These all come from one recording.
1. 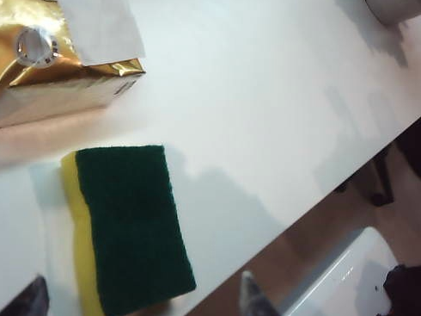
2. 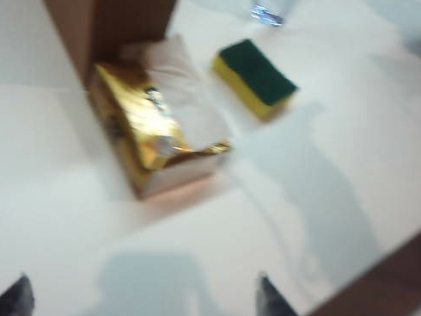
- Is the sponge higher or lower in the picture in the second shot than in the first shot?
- higher
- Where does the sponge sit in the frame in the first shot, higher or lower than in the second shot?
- lower
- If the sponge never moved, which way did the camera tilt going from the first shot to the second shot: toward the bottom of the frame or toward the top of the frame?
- toward the bottom of the frame
